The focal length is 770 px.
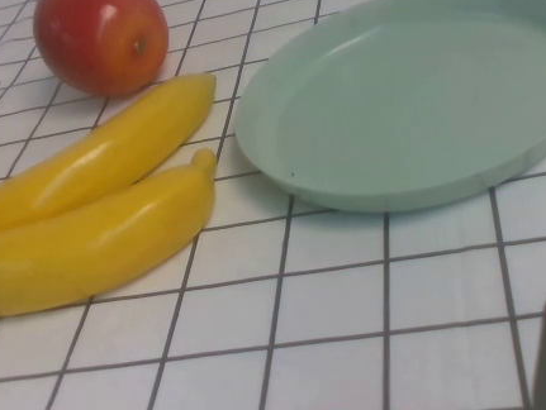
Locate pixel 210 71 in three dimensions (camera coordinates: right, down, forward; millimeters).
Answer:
(-40, -88, 506)

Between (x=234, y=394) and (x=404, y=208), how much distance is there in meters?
0.11

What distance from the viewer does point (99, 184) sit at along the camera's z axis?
411mm

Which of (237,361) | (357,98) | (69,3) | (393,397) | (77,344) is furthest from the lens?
(69,3)

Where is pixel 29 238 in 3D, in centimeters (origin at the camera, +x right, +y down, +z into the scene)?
(-11.5, 1.6, 37.1)

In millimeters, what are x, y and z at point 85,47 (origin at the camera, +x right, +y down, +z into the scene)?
(-111, -93, 464)

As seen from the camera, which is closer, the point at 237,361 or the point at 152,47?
the point at 237,361

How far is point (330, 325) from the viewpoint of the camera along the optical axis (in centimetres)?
31.5

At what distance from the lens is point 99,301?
37.3 centimetres

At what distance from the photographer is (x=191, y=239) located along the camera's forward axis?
1.261ft

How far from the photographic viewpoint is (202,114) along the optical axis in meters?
0.46

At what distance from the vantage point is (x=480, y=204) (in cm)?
33.7

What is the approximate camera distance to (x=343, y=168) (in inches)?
15.07

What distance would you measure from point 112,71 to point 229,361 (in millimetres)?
229

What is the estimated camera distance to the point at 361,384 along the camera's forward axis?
0.951 feet

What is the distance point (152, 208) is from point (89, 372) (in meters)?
0.08

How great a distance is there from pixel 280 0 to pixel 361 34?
0.357ft

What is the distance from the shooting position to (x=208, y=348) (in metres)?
0.33

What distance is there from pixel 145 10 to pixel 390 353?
0.949 feet

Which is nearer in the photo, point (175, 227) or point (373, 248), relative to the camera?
point (373, 248)

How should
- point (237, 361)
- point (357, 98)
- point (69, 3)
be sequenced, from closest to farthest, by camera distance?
point (237, 361) < point (357, 98) < point (69, 3)

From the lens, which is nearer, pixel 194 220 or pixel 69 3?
pixel 194 220

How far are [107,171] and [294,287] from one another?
0.440 feet
